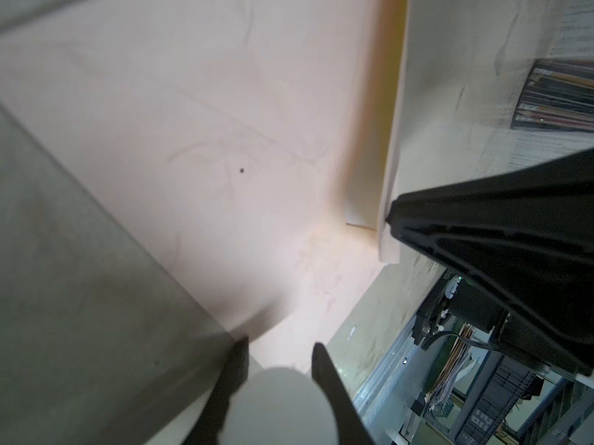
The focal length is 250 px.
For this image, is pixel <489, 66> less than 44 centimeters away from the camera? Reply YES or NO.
YES.
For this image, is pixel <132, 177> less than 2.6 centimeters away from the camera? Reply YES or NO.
NO.
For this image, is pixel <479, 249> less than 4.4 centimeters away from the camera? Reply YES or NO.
NO.
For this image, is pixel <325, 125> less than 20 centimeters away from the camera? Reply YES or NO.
YES.
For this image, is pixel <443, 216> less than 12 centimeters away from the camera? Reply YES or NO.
YES.
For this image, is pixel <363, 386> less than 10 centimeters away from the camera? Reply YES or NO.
NO.
